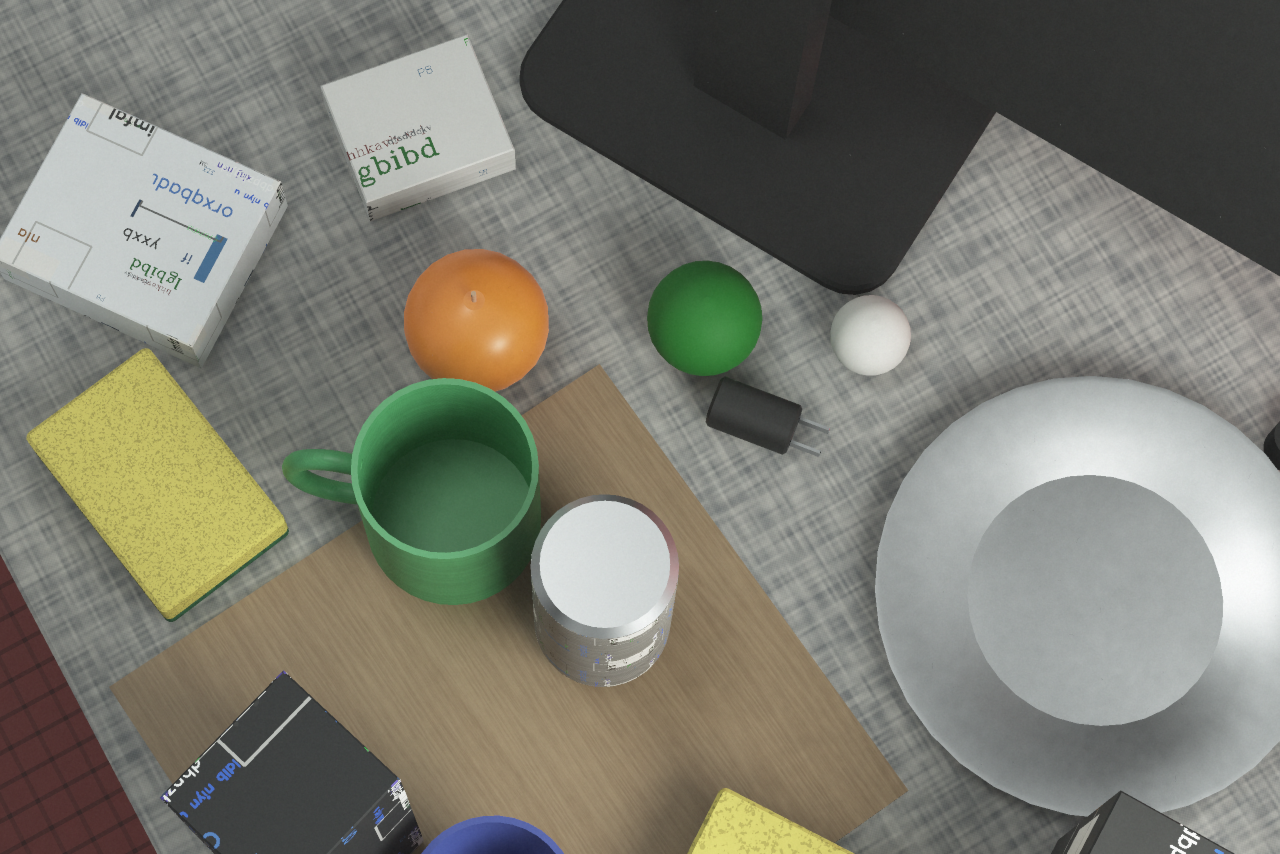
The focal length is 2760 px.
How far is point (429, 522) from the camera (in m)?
1.35
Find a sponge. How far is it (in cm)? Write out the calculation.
Pixel: (158, 484)
Opposite edges: (85, 390), (231, 577)
Size in pixels = √((231 − 85)² + (577 − 390)²) = 237 px
True size ≈ 11.7 cm
Distance from the camera = focal length × true size / size in pixels = 2760 × 11.7 / 237 = 136.3 cm
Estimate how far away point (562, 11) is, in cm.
142.4
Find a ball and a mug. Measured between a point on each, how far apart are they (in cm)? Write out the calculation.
Ball: pixel (704, 318), depth ≈ 133.1 cm
Mug: pixel (438, 489), depth ≈ 135.6 cm
Gap in the image plane ≈ 15.4 cm
Depth gap = 135.6 − 133.1 = 2.5 cm
Total distance = √(gap in the image plane² + depth gap²) = √(15.4² + 2.5²) = 15.6 cm
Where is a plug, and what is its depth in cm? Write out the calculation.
Pixel: (758, 417)
Opposite edges: (759, 445), (777, 396)
Size in pixels = √((777 − 759)² + (445 − 396)²) = 52 px
True size ≈ 2.6 cm
Distance from the camera = focal length × true size / size in pixels = 2760 × 2.6 / 52 = 138.0 cm
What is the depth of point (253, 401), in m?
1.37
